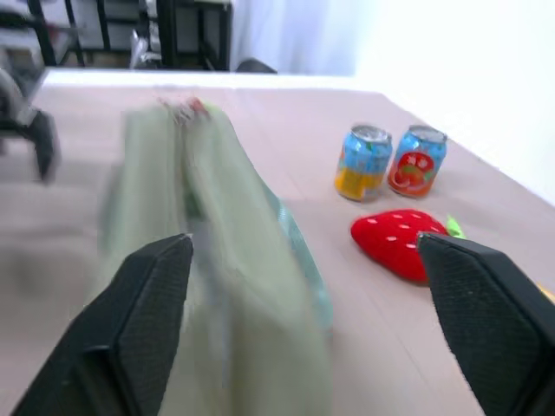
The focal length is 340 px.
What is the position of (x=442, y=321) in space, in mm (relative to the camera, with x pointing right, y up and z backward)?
(44, -29, -88)

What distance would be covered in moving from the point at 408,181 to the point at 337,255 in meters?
0.179

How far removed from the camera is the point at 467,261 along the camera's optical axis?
77mm

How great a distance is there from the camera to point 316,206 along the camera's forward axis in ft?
1.453

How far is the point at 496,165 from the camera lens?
0.615 m

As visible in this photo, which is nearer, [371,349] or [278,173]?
[371,349]

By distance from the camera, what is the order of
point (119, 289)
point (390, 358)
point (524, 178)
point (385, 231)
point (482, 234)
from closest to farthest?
1. point (119, 289)
2. point (390, 358)
3. point (385, 231)
4. point (482, 234)
5. point (524, 178)

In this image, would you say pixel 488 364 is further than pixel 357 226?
No

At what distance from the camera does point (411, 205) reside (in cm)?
47.7

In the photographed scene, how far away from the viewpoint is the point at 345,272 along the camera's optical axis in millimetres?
356

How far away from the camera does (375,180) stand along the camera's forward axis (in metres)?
0.444

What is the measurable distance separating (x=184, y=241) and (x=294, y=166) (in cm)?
43.3

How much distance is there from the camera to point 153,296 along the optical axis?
0.071 m

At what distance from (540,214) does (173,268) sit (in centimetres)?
59.2

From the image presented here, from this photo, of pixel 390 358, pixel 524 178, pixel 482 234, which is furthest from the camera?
pixel 524 178

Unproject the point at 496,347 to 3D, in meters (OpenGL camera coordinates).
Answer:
(0.044, -0.028, -0.067)

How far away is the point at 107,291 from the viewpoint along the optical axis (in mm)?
68

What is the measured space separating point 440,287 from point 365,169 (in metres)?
0.356

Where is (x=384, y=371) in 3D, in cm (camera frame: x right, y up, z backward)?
(8.9, -13.0, -27.2)

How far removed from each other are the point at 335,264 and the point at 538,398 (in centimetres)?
30.3

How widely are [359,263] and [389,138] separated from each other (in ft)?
0.549

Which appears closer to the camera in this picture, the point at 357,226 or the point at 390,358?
the point at 390,358

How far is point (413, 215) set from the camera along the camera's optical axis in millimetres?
365
